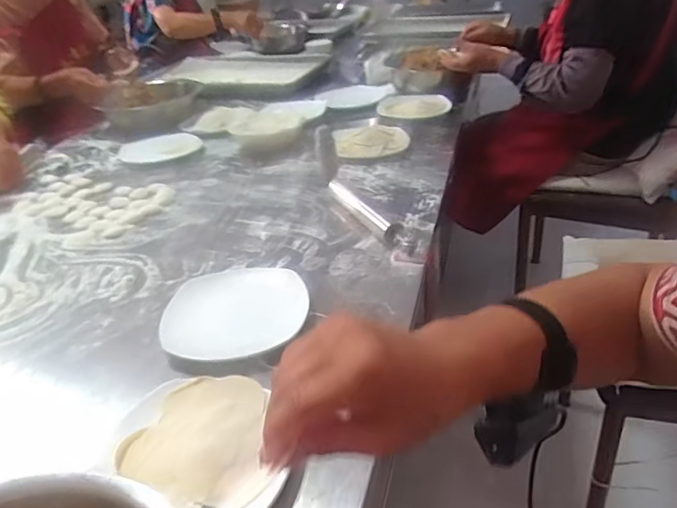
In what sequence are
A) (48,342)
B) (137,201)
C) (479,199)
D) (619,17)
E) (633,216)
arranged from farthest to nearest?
(479,199) → (633,216) → (619,17) → (137,201) → (48,342)

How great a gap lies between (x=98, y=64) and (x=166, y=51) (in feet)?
1.512

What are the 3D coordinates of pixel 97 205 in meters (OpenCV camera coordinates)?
(-0.446, -0.091, 0.982)

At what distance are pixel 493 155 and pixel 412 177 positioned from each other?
474mm

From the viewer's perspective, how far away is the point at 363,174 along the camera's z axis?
3.398 ft

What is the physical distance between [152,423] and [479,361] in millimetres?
358

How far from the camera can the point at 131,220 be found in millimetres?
930

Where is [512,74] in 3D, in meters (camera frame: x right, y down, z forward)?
(0.400, -0.412, 1.216)

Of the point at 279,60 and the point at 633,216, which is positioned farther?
the point at 279,60

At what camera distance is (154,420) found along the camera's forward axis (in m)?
0.526

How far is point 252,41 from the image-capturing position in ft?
6.448

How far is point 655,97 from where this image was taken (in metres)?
1.334

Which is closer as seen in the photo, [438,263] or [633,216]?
[633,216]

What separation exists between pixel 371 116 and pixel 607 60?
55.3 centimetres

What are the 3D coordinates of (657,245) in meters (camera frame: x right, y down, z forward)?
(0.603, -0.016, 1.002)

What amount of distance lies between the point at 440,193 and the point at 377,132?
0.292 metres

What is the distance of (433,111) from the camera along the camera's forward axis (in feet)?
4.312

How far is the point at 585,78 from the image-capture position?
1197 mm

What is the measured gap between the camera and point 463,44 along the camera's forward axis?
135.9 centimetres

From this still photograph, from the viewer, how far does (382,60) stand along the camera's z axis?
1.667 m

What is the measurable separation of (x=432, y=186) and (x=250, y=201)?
333mm

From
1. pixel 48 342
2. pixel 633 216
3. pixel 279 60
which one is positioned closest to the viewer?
pixel 48 342
